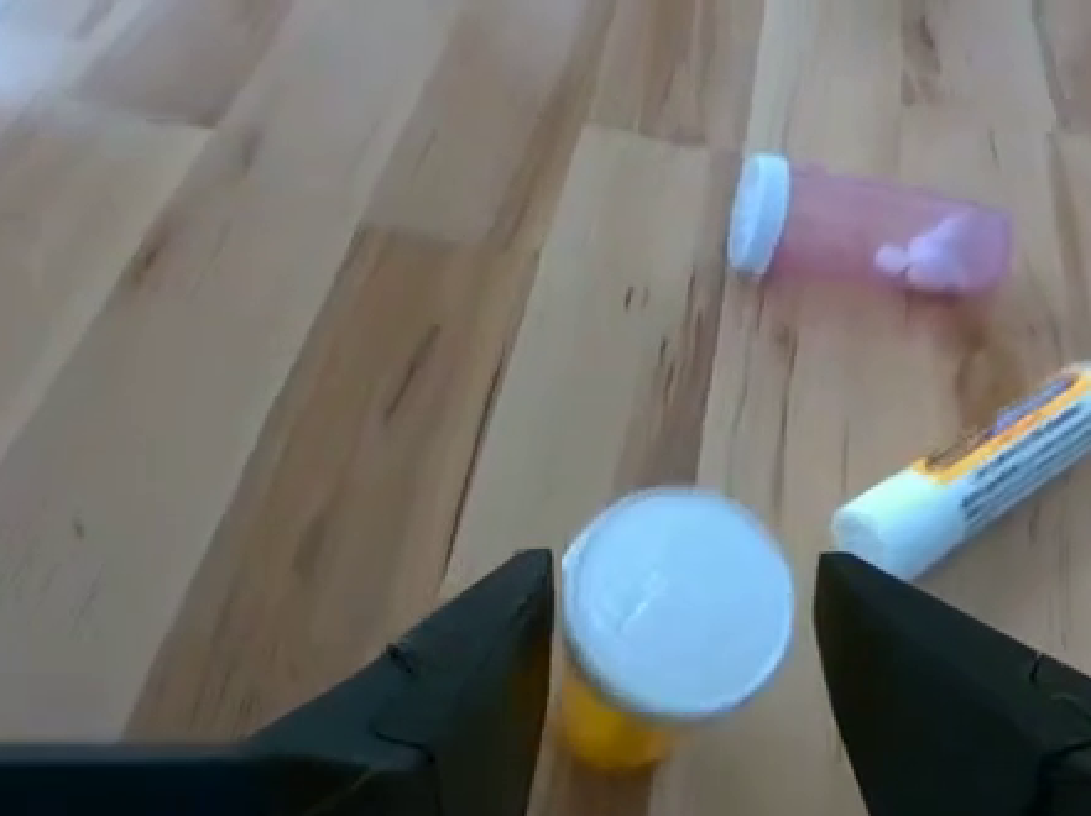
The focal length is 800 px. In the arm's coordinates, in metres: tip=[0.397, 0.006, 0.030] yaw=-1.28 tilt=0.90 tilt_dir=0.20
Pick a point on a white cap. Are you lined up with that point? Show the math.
White cap: pixel (679, 607)
Spot straight below the gripper: (700, 591)
Gap right in the image ~ -0.007 m
Gap up in the image ~ -0.009 m
Image right, in the arm's axes = (cos(yaw), sin(yaw)) = (cos(-1.28), sin(-1.28)) = (0.287, -0.958)
Image up, in the arm's axes = (-sin(yaw), cos(yaw)) = (0.958, 0.287)
Move = gap right * image right + gap up * image up = -0.007 * (0.287, -0.958) + (-0.009) * (0.958, 0.287) = (-0.011, 0.004) m
Target = tip + move = (0.397, 0.006) + (-0.011, 0.004) = (0.386, 0.010) m
Distance to move = sqrt((-0.011)**2 + 0.004**2) = 0.012 m
Lined up (within 0.02 m)? 0.012 < 0.02, so yes
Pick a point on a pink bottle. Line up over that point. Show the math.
Pink bottle: pixel (827, 226)
Spot straight below the gripper: (700, 591)
Gap right in the image ~ 0.041 m
Gap up in the image ~ 0.106 m
Image right, in the arm's axes = (cos(yaw), sin(yaw)) = (cos(-1.28), sin(-1.28)) = (0.287, -0.958)
Image up, in the arm's axes = (-sin(yaw), cos(yaw)) = (0.958, 0.287)
Move = gap right * image right + gap up * image up = 0.041 * (0.287, -0.958) + 0.106 * (0.958, 0.287) = (0.113, -0.009) m
Target = tip + move = (0.397, 0.006) + (0.113, -0.009) = (0.510, -0.003) m
Distance to move = sqrt(0.113**2 + (-0.009)**2) = 0.113 m
Lined up before moving (within 0.02 m)? 0.113 >= 0.02, so no
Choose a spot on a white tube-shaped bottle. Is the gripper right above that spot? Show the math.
White tube-shaped bottle: pixel (909, 520)
Spot straight below the gripper: (700, 591)
Gap right in the image ~ 0.045 m
Gap up in the image ~ 0.026 m
Image right, in the arm's axes = (cos(yaw), sin(yaw)) = (cos(-1.28), sin(-1.28)) = (0.287, -0.958)
Image up, in the arm's axes = (-sin(yaw), cos(yaw)) = (0.958, 0.287)
Move = gap right * image right + gap up * image up = 0.045 * (0.287, -0.958) + 0.026 * (0.958, 0.287) = (0.038, -0.036) m
Target = tip + move = (0.397, 0.006) + (0.038, -0.036) = (0.435, -0.030) m
Distance to move = sqrt(0.038**2 + (-0.036)**2) = 0.052 m
Lined up (within 0.02 m)? 0.052 >= 0.02, so no
